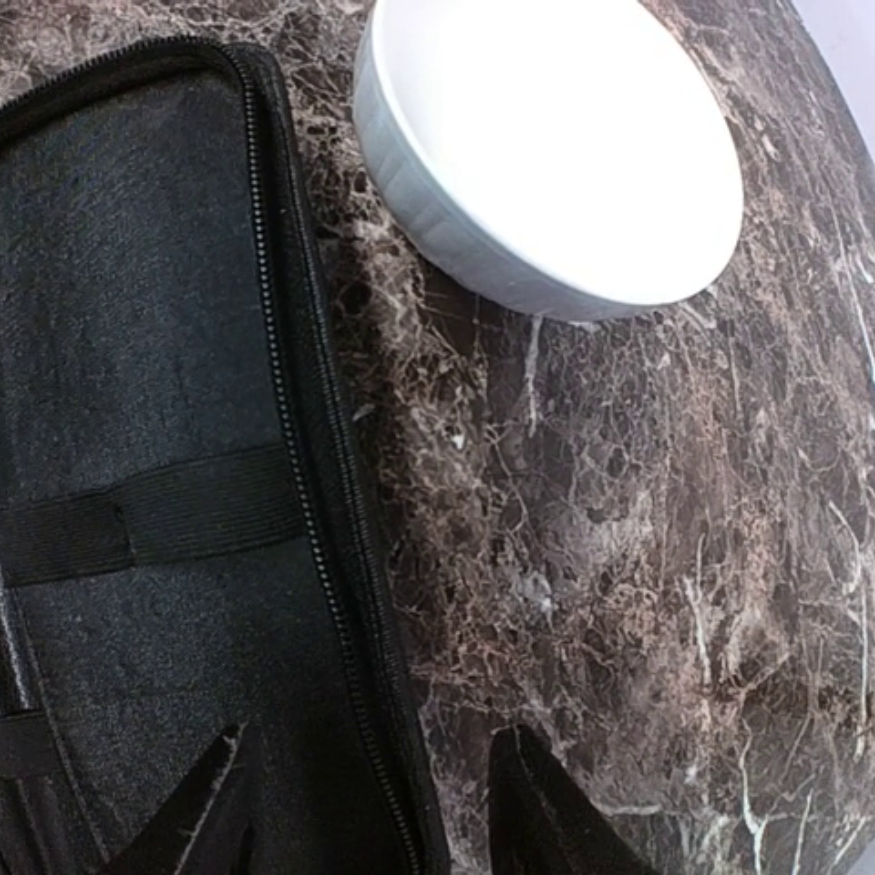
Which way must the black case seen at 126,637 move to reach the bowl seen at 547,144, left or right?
right
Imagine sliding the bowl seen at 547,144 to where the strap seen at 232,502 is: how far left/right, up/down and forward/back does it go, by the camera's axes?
left 7.0 centimeters; down 8.1 centimeters; back 0.1 centimeters
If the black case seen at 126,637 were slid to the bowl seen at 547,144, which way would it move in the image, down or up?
up
